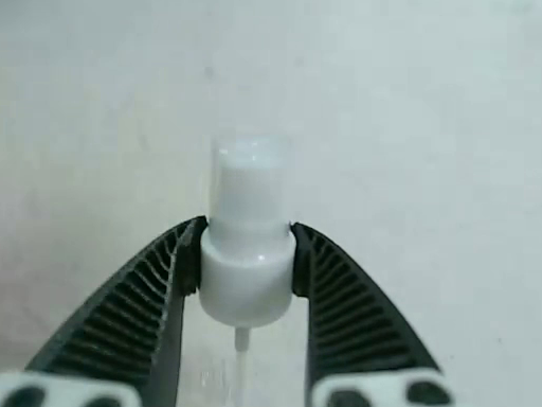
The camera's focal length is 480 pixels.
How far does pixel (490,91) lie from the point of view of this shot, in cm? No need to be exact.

Roughly 31 cm.

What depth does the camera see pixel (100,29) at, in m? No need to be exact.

About 0.32 m from the camera.

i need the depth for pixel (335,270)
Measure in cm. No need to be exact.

The depth is 11 cm.

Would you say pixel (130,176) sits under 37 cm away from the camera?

yes

